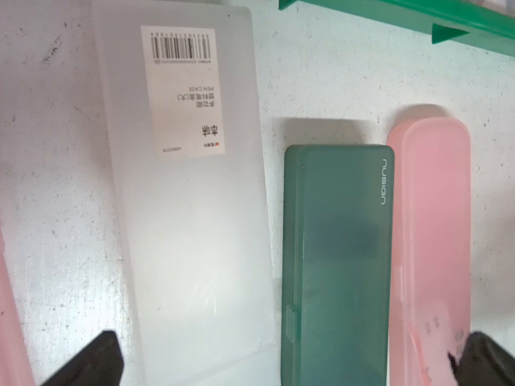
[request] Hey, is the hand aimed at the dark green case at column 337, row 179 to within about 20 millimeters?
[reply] No
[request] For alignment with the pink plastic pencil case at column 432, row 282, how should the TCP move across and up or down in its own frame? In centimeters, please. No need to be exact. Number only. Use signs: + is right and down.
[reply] [+11, +11]
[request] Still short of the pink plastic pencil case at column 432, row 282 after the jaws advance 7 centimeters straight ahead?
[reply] Yes
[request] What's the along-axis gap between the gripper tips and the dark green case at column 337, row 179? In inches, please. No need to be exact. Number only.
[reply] 5
